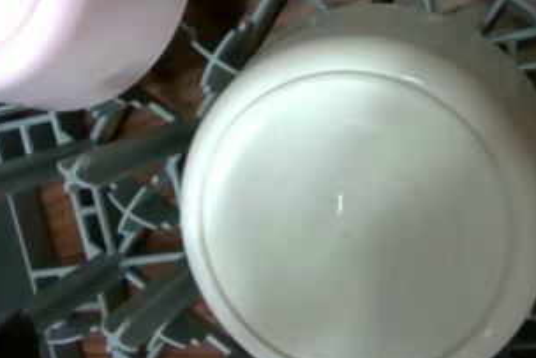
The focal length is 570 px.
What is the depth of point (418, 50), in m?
0.135
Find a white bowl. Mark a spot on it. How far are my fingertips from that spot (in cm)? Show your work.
Where the fingertips would meet: pixel (309, 340), depth: about 9.5 cm
White bowl: pixel (372, 179), depth: about 14.0 cm
Ahead = object depth - fingertip depth = 14.0 - 9.5 = 4.5 cm
Right of the fingertips: about 1.5 cm
Down from the fingertips: about -2.3 cm
Straight-line distance = sqrt(ahead^2 + right^2 + down^2) = sqrt(4.5^2 + 1.5^2 + (-2.3)^2) = 5.3 cm
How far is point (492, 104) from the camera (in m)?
0.133
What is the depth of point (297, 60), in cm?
14.0
